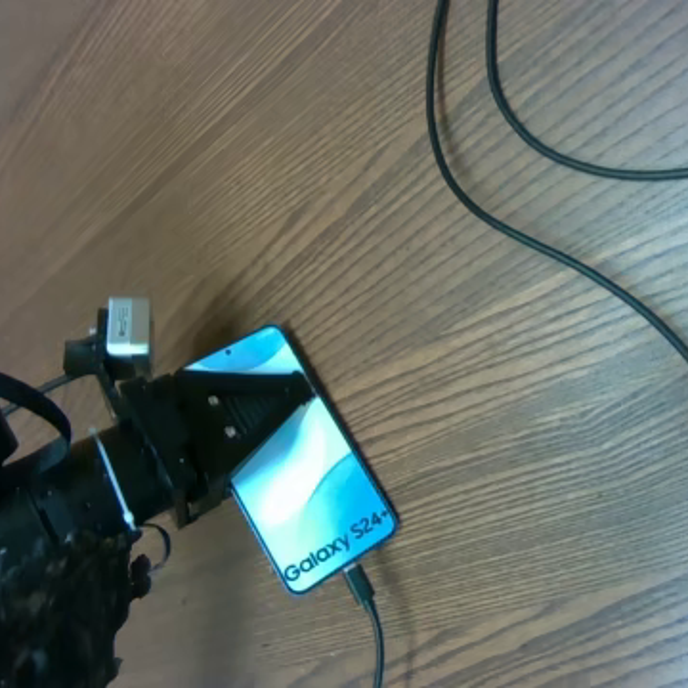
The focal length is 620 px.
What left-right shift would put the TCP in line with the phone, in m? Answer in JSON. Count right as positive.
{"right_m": -0.08}

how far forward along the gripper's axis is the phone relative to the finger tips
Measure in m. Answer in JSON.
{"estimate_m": 0.24}

